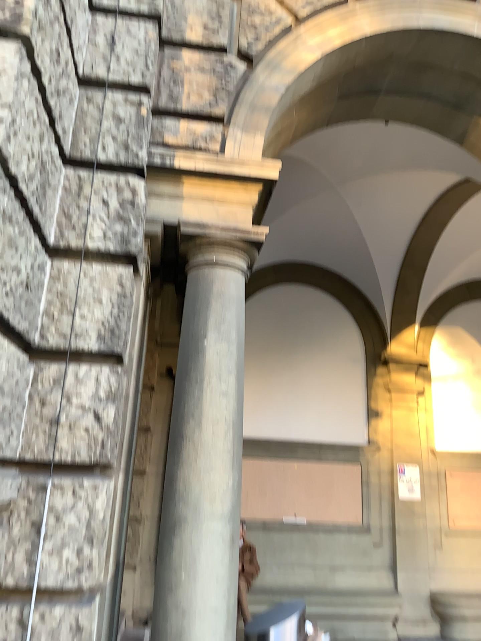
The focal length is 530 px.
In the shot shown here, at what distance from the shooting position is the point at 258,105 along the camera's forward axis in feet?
10.9

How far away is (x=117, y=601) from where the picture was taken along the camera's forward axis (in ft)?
11.1

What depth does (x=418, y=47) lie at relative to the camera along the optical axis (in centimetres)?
380

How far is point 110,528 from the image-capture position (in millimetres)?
2373

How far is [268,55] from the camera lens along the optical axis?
11.2ft

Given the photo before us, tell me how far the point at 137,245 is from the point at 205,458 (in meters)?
1.14

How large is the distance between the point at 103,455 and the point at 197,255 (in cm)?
120

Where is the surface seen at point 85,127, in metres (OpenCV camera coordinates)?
(-0.82, -0.99, 2.85)

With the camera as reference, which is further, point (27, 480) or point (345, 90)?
point (345, 90)

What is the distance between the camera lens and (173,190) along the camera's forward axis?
3.06m

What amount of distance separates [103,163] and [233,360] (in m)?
1.24

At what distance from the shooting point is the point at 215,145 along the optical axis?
3.13 metres

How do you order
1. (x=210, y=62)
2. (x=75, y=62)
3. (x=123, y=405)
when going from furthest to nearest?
1. (x=210, y=62)
2. (x=75, y=62)
3. (x=123, y=405)

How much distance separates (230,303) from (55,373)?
1002 mm

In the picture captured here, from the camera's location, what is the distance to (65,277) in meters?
2.58

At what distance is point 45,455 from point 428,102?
13.1ft

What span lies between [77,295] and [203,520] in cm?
125

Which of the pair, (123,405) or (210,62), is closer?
(123,405)

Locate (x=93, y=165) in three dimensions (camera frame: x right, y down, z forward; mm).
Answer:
(-758, -766, 2754)

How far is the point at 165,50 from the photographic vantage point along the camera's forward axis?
3.21 metres

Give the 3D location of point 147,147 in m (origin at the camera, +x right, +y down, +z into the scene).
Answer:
(-0.50, -0.90, 2.90)

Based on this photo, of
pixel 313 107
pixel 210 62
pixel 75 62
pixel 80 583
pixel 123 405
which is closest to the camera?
pixel 80 583

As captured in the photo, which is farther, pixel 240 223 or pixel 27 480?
pixel 240 223
